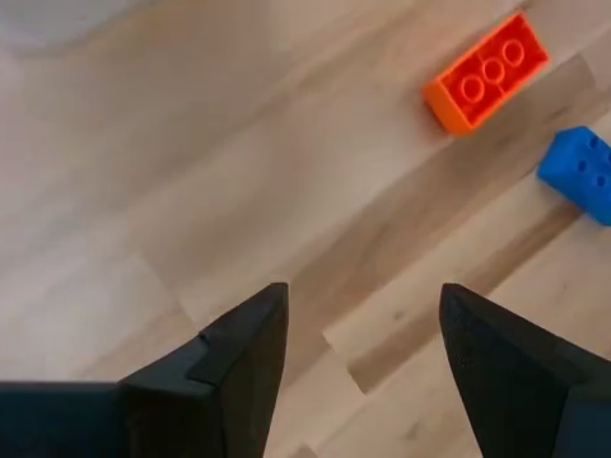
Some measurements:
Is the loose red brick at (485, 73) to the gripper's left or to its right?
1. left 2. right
2. right
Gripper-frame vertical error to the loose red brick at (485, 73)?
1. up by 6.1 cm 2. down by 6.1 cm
1. up by 6.1 cm
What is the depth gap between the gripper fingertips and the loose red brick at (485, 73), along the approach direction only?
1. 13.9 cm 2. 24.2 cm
1. 13.9 cm
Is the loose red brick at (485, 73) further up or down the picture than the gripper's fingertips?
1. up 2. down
1. up
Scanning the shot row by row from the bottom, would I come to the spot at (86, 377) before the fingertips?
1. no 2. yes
2. yes
